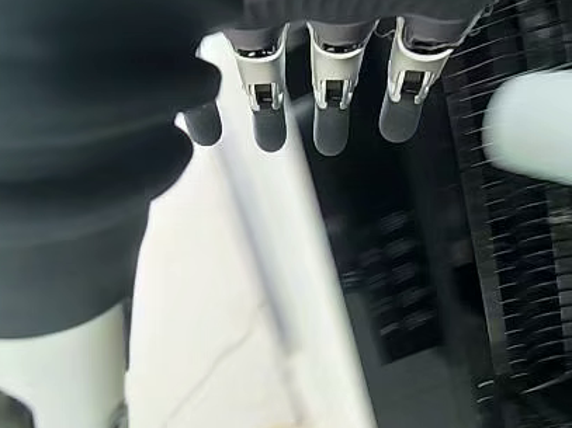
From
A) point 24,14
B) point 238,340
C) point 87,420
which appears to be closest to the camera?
point 24,14

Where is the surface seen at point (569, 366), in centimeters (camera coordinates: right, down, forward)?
(32.1, 17.3, 51.6)

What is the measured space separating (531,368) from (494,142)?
27.6 centimetres

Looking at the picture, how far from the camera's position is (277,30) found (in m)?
0.108

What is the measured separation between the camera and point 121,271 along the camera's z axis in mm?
67

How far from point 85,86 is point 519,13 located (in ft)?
1.463

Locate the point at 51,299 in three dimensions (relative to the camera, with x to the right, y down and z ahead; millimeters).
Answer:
(-32, 12, 61)

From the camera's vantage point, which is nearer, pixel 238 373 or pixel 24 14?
pixel 24 14

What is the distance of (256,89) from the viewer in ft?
0.477

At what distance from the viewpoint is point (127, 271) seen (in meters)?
0.068

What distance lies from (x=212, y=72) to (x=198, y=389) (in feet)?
2.309

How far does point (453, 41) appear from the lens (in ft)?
0.382

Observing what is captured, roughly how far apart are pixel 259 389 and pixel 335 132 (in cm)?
61.4

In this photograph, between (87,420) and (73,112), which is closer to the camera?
(73,112)

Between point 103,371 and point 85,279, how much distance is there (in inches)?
0.74

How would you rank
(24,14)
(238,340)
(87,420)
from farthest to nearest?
(238,340) → (87,420) → (24,14)

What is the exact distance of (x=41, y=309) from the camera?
0.061m

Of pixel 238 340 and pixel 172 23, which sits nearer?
pixel 172 23

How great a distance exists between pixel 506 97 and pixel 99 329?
38.4 centimetres

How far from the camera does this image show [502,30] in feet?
1.299

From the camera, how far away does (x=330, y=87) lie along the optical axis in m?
0.160

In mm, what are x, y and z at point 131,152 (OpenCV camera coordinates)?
(-21, -9, 61)

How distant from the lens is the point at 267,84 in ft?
0.475
